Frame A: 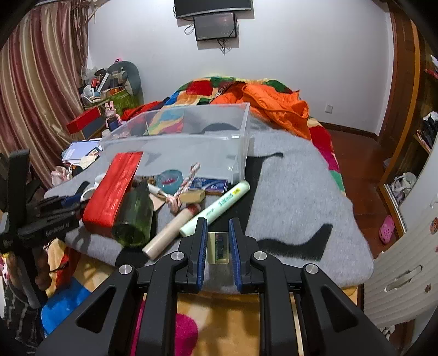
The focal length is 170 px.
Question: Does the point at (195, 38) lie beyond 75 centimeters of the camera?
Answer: Yes.

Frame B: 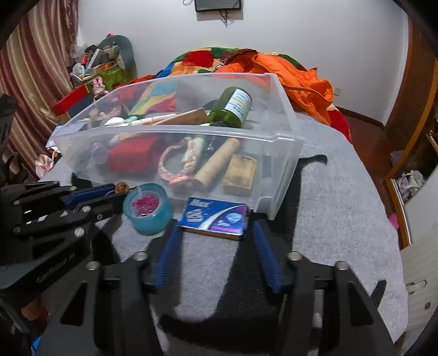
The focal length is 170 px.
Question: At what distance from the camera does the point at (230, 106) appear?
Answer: 17.3 centimeters.

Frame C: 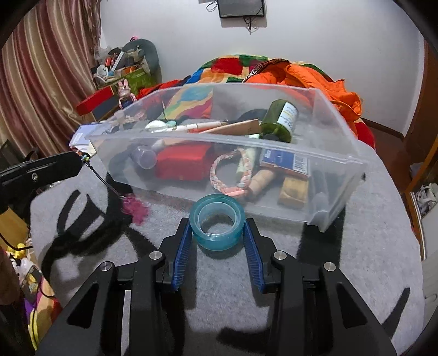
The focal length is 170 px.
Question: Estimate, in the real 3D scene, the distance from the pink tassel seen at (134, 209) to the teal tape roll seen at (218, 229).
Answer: 9.1 centimeters.

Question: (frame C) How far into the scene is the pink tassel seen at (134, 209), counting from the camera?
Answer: 15.8 centimeters.

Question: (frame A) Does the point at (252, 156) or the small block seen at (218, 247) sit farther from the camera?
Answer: The point at (252, 156).

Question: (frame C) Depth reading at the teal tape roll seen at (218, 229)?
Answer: 12.8 centimeters.

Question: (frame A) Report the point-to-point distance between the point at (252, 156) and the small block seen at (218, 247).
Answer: 21.1 centimeters.

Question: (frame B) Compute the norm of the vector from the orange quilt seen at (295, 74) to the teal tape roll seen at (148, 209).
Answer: 51.3 centimeters.

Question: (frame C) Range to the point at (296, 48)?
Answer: 105.5 centimeters.

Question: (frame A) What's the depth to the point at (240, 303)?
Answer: 14.7 centimeters.

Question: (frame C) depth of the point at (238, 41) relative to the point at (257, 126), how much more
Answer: 100.6 centimeters.

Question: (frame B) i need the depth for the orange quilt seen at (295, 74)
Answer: 38.2 centimeters.

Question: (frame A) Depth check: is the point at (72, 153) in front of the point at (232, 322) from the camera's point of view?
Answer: No.

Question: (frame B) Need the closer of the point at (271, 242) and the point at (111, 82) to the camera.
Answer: The point at (271, 242).

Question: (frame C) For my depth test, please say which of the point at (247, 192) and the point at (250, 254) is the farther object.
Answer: The point at (247, 192).

